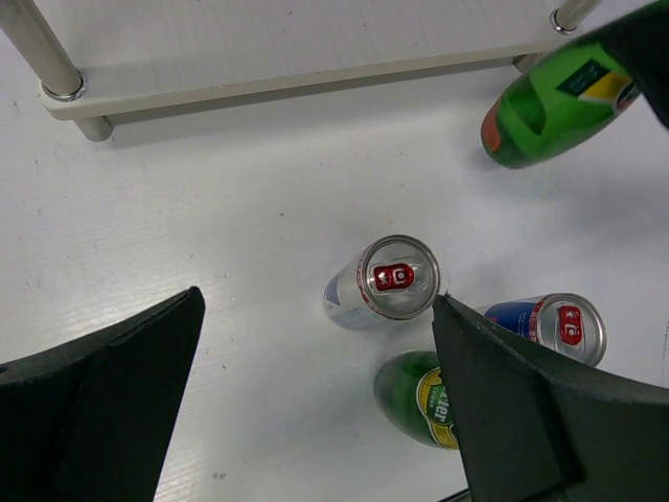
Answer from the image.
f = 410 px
**Question:** Roughly how far is the point at (640, 50) from the silver can near (392, 277) in the actual scene? Answer in centimetres. Digits only.
**Answer:** 17.6

**Question:** Checking: how far is the silver can near (392, 277) from my camera right now? Answer in centimetres. Digits only.
**Answer:** 24.6

**Question:** Looking at this photo, what's the depth of the point at (295, 82)? Answer in centimetres. Digits only.
**Answer:** 34.7

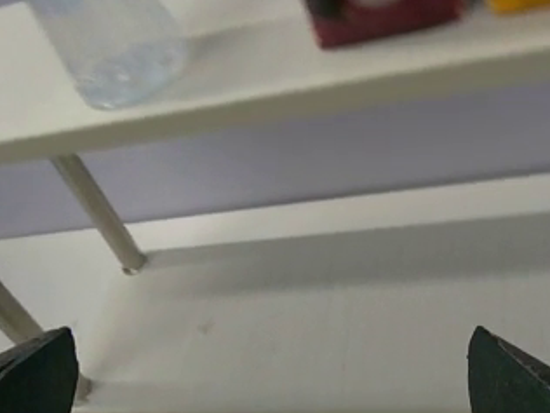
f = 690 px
**Question:** Roughly how far is the shelf near (270, 349) from the point at (108, 89) in the actual scene? Answer in centimetres. Digits only.
**Answer:** 29.7

**Question:** Checking: how far is the shelf near (270, 349) from my camera right now? Answer in centimetres. Digits only.
**Answer:** 58.2

**Question:** Looking at this photo, what's the depth of the point at (108, 89)? Answer in centimetres. Digits only.
**Answer:** 36.4

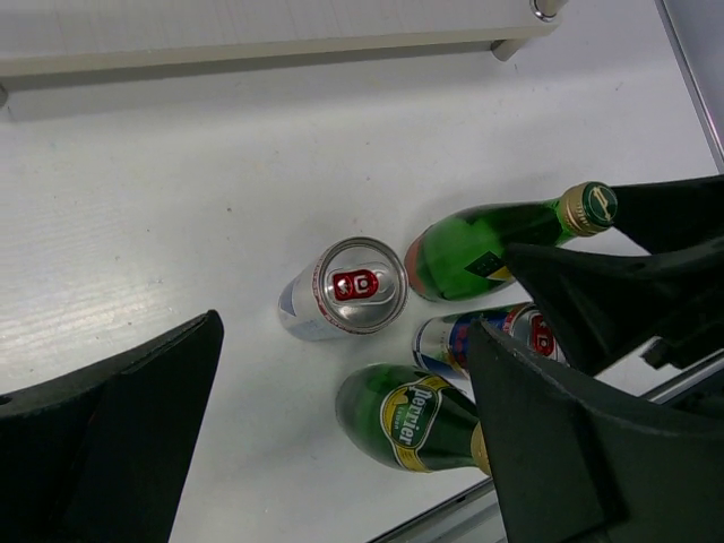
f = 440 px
**Question:** Roughly how far is the point at (328, 352) from the point at (106, 473) in the actual scene? Answer in centimetres. Digits only.
**Answer:** 27.6

**Question:** Checking: how far is the point at (433, 442) from my camera right now? Answer in centimetres. Digits only.
**Answer:** 22.9

**Question:** Looking at this photo, what's the depth of the point at (380, 420)? Answer in centimetres. Digits only.
**Answer:** 26.3

